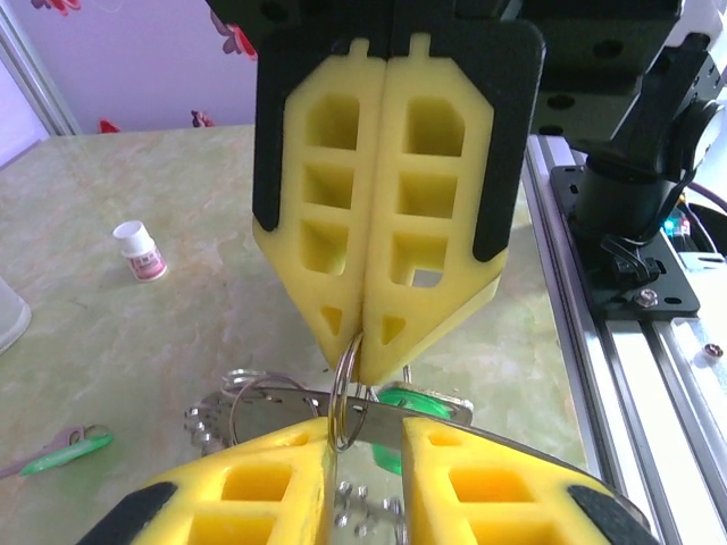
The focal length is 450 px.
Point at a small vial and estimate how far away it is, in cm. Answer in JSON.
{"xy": [140, 250], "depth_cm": 38.7}
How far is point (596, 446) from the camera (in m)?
0.253
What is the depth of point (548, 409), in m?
0.271
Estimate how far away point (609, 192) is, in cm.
32.7
